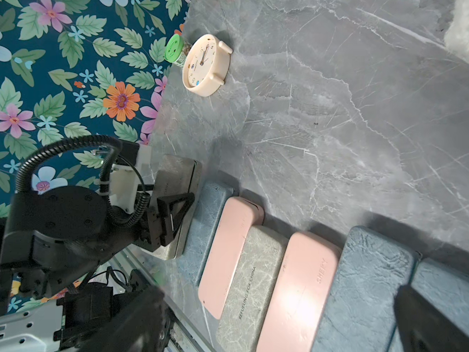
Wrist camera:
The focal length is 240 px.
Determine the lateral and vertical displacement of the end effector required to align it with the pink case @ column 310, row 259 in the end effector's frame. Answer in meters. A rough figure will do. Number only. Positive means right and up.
+0.05, -0.13

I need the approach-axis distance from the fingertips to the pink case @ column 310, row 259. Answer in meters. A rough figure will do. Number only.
0.14

